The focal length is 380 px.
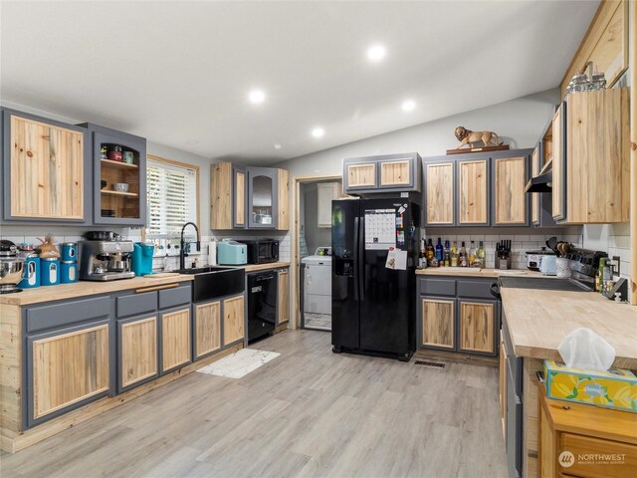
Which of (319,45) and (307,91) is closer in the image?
(319,45)

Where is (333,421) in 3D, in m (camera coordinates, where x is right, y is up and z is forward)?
(0.10, -1.23, 2.53)

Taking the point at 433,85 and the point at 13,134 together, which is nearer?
the point at 13,134

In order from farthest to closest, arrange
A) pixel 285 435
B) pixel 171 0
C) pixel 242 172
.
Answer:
pixel 242 172, pixel 285 435, pixel 171 0

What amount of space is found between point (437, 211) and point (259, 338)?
99.1 inches

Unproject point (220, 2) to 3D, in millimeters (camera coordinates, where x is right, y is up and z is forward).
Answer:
(-510, 1230, 1956)

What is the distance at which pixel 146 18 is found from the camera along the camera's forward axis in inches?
78.8

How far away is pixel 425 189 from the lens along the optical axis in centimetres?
414

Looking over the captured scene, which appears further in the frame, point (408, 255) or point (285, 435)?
point (408, 255)

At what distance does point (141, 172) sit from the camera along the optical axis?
332 cm

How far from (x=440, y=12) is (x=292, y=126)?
6.37ft

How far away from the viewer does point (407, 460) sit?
6.84ft

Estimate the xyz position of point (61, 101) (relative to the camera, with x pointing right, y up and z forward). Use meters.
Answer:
(-1.85, 0.99, 2.70)

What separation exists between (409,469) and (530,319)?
1.08 m

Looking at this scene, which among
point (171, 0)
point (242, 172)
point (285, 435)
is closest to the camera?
point (171, 0)

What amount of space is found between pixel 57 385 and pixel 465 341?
132 inches

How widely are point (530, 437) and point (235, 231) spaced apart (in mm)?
4164

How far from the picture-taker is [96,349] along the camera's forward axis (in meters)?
2.57

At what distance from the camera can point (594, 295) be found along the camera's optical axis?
2.16m

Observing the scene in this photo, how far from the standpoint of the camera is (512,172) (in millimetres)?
3783

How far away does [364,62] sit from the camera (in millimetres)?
2764

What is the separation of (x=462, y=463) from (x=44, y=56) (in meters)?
3.31

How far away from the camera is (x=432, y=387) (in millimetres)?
3092
